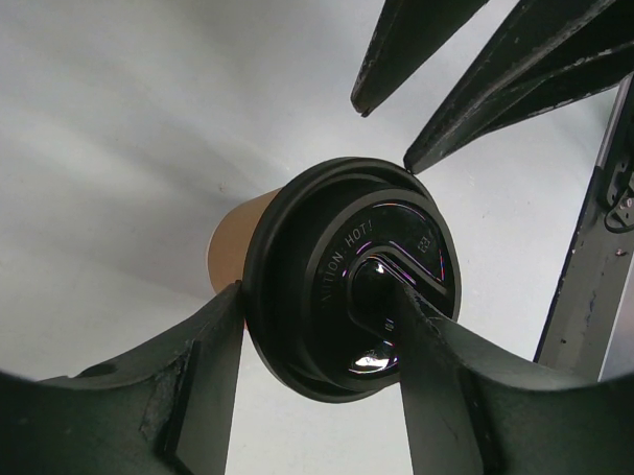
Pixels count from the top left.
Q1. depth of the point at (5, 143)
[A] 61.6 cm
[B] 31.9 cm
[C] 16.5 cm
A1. C

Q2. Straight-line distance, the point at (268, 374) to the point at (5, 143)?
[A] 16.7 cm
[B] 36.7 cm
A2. A

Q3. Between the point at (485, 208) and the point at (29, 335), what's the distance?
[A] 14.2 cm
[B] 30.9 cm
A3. B

